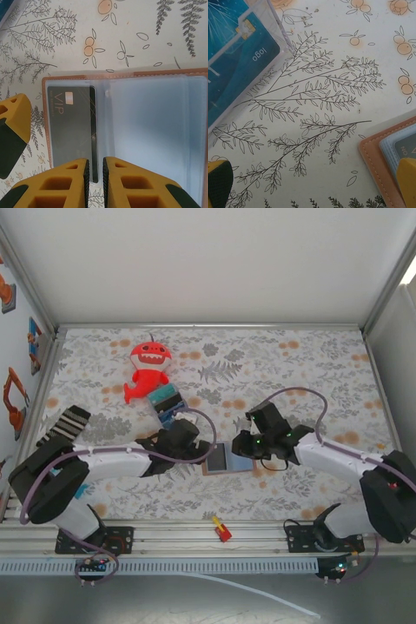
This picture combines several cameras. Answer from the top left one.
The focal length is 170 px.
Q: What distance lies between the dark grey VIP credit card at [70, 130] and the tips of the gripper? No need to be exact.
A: ~7 centimetres
